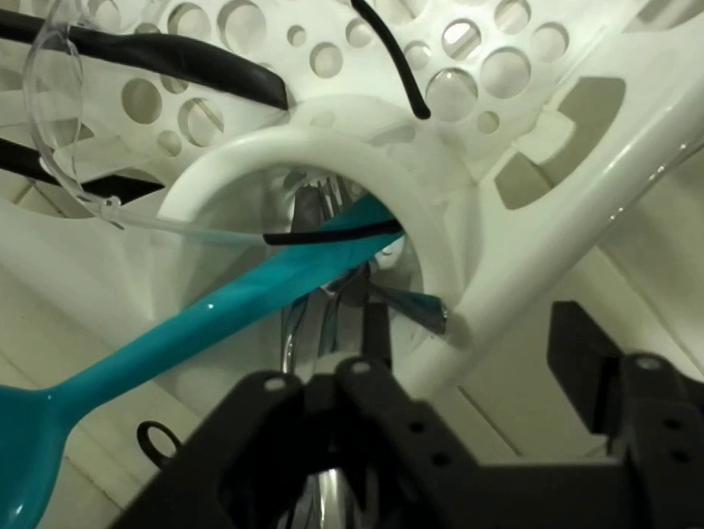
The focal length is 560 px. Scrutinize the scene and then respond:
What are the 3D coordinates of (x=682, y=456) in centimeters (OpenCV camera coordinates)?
(5.2, 3.0, 8.6)

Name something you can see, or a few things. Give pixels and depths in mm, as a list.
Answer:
- cutlery holder [309,145]: 191 mm
- short metal handle [419,306]: 200 mm
- teal slotted utensil [186,333]: 208 mm

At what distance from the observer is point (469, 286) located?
7.74 inches

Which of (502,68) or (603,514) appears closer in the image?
(603,514)

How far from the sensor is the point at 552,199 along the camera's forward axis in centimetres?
18.9

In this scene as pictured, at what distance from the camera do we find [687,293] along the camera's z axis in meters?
0.28

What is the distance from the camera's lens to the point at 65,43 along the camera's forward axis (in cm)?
23.5

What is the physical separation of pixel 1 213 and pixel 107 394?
0.274ft

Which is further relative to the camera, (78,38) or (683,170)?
(683,170)

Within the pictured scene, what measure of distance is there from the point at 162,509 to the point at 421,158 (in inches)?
7.08

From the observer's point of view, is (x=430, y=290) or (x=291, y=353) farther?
(x=291, y=353)

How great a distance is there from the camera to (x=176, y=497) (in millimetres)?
87

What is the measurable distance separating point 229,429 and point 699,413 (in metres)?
0.08

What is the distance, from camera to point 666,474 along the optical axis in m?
0.08

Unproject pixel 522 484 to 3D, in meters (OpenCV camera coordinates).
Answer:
(0.027, 0.035, 0.087)

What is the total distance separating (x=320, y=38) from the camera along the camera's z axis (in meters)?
0.27

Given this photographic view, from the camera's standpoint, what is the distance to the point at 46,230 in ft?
0.75

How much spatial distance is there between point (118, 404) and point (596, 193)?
324mm
